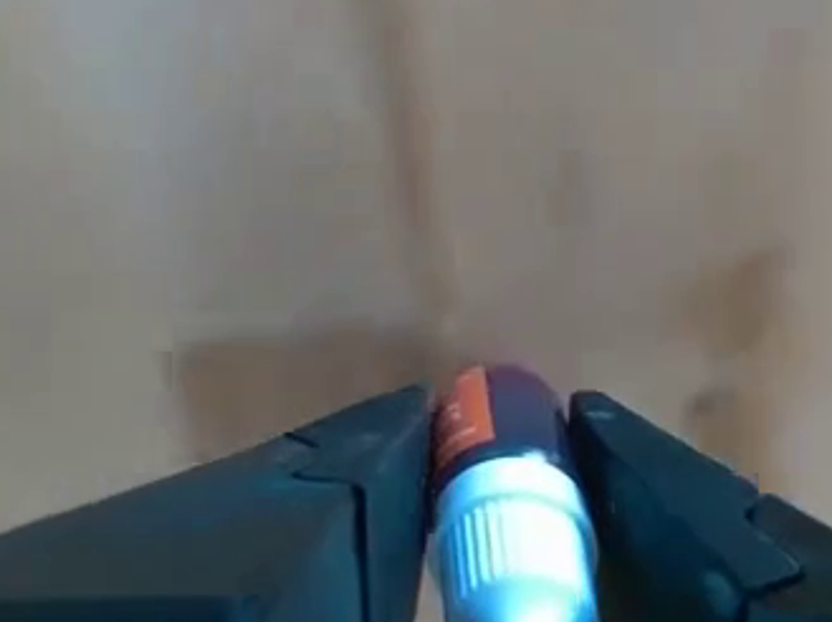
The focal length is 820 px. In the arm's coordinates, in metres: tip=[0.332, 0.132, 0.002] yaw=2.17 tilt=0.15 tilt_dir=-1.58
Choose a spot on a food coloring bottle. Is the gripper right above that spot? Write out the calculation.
Food coloring bottle: pixel (496, 529)
Going straight down, the gripper lands at: (509, 422)
Offset right in the picture ≈ -0.001 m
Offset up in the picture ≈ 0.003 m
Picture right, in the arm's axes = (cos(yaw), sin(yaw)) = (cos(2.17), sin(2.17)) = (-0.564, 0.826)
Picture up, in the arm's axes = (-sin(yaw), cos(yaw)) = (-0.826, -0.564)
Move = offset right * picture right + offset up * picture up = -0.001 * (-0.564, 0.826) + 0.003 * (-0.826, -0.564) = (-0.002, -0.003) m
New position = tip + move = (0.332, 0.132) + (-0.002, -0.003) = (0.330, 0.129) m
Length of the move = sqrt((-0.002)^2 + (-0.003)^2) = 0.004 m
Lined up (within 0.02 m)? 0.004 < 0.02, so yes
